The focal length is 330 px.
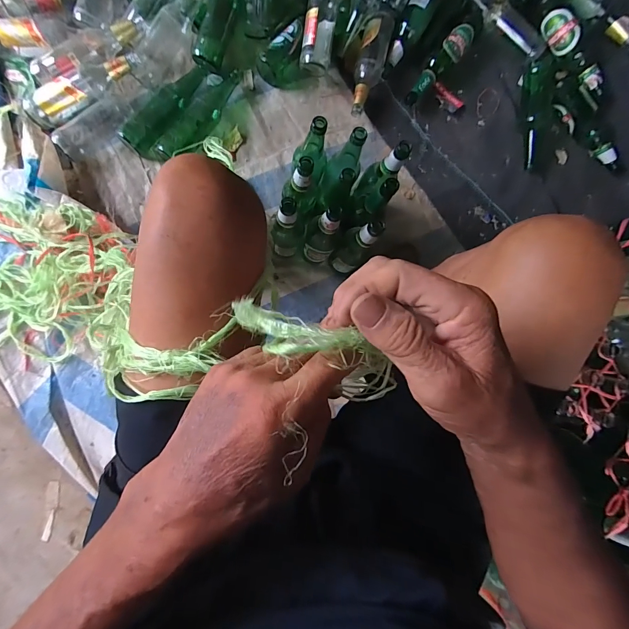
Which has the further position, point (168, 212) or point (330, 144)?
point (330, 144)

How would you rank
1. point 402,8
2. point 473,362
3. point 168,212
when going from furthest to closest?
point 402,8
point 168,212
point 473,362

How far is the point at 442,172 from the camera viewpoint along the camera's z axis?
0.911m

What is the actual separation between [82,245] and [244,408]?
0.603m

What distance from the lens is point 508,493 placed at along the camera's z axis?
0.237 m

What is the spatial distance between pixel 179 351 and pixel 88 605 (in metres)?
0.157

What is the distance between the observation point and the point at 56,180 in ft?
2.395

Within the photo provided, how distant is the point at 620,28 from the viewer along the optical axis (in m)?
0.839

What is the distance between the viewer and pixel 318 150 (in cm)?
63.7

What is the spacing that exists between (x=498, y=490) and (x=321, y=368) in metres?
0.163

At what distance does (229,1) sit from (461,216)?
789 millimetres

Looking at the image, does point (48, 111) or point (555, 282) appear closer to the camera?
point (555, 282)

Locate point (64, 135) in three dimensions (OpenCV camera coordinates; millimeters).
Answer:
(-567, -406, 718)

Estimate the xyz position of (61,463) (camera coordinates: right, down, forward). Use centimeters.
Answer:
(-54.1, 31.5, 70.5)

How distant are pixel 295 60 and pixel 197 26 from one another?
0.245 m

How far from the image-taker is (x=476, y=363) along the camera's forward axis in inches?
7.46

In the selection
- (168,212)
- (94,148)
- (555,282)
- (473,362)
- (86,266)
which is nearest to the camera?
(473,362)

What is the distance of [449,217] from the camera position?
0.903 metres

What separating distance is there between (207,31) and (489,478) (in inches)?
40.89

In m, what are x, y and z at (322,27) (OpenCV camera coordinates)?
(0.019, -0.703, 0.793)

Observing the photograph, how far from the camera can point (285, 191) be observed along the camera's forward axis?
649 mm

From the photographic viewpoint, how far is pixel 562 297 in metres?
0.307

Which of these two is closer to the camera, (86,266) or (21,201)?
(86,266)
